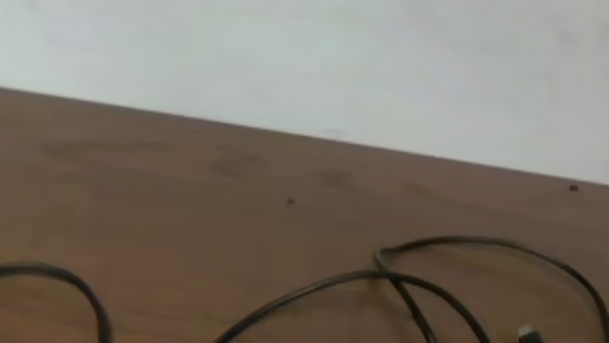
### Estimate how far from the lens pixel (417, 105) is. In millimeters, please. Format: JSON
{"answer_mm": 615}

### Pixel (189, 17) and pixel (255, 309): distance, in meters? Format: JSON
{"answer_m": 0.283}

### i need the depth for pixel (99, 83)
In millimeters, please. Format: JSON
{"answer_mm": 582}

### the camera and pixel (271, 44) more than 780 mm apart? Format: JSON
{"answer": false}

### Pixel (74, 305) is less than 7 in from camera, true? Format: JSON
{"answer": false}

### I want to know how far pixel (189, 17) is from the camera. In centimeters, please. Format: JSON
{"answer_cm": 56.3}

